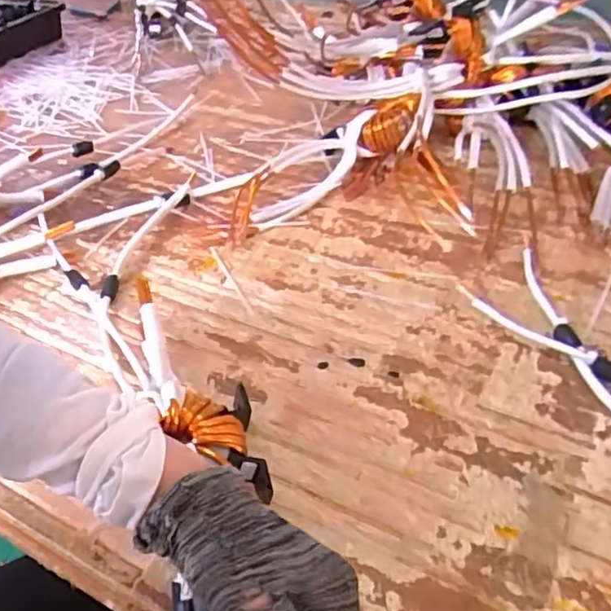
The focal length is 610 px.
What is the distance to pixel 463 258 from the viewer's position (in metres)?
0.685

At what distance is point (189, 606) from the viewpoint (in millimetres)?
327

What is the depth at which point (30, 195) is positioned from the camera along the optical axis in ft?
2.248

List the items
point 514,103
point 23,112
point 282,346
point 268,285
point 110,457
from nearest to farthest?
point 110,457
point 282,346
point 268,285
point 514,103
point 23,112

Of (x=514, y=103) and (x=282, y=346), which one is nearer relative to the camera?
(x=282, y=346)

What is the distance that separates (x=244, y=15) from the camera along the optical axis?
3.130 feet

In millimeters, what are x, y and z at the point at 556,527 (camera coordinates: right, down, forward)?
(160, 153, 450)

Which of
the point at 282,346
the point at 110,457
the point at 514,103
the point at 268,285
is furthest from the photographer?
the point at 514,103

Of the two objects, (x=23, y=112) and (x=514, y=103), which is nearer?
(x=514, y=103)

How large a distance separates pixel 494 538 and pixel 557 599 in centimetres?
4.8

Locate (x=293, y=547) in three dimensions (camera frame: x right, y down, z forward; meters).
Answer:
(-0.007, 0.107, 0.262)

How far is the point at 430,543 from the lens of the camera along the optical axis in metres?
0.427

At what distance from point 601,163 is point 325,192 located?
32.6 cm

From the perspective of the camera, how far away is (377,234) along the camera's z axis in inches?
28.04

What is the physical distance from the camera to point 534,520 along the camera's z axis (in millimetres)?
452

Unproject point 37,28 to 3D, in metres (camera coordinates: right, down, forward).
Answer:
(-0.509, -0.515, 1.115)

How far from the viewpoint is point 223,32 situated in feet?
3.702

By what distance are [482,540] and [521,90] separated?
55.5cm

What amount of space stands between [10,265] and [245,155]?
35.9 centimetres

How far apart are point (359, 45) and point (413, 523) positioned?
66.0 cm

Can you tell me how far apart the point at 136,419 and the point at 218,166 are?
58.3cm

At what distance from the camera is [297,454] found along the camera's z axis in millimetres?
469

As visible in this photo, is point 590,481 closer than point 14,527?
No
